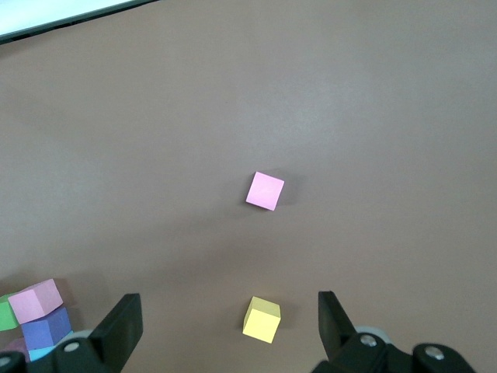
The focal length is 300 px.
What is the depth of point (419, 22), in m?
0.61
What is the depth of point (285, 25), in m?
0.62
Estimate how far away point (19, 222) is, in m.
0.67
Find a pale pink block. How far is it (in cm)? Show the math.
Pixel: (266, 186)
Edges: (250, 186), (279, 196)
Span in pixels = sqrt((279 - 250)**2 + (196 - 186)**2) = 31 px
True span ~ 5.9 cm
Depth = focal length * true span / span in pixels = 300 * 5.9 / 31 = 57.1 cm
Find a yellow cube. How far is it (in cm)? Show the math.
Pixel: (262, 316)
Edges: (256, 337), (268, 301)
Span in pixels = sqrt((268 - 256)**2 + (337 - 301)**2) = 38 px
True span ~ 7.7 cm
Depth = focal length * true span / span in pixels = 300 * 7.7 / 38 = 60.8 cm
